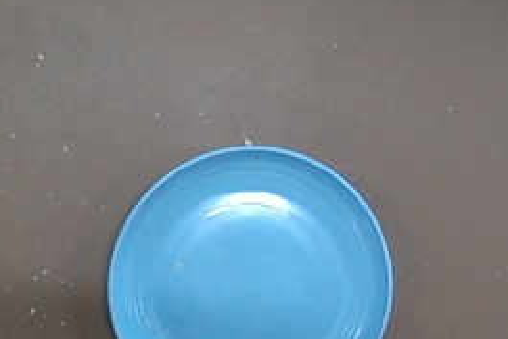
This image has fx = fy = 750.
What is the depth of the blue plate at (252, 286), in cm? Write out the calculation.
Real span ≈ 20.0 cm
Edge pixels: (108, 287), (393, 287)
Span in pixels = 393 − 108 = 285 px
Depth = focal length × real span / span in pixels = 750 × 20.0 / 285 = 52.6 cm
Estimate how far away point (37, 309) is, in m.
0.531
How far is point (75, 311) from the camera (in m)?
0.533
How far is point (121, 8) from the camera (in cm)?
51.3
